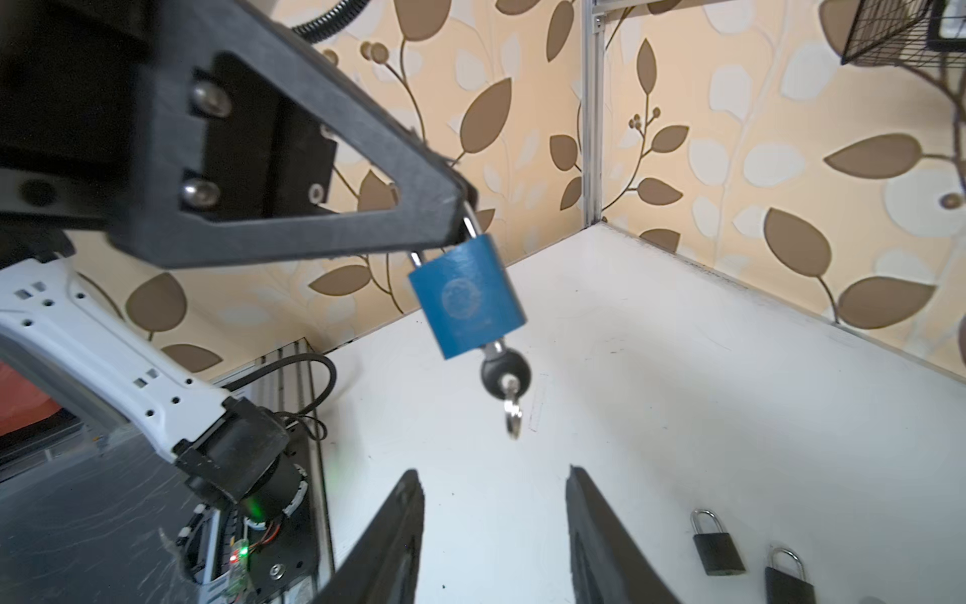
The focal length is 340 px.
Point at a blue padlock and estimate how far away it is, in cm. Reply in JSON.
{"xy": [467, 296], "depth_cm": 8.6}
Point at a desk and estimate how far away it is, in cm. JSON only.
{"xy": [679, 366], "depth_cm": 48.3}
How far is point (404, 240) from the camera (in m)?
0.083
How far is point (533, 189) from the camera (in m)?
0.794
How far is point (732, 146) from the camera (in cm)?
55.3
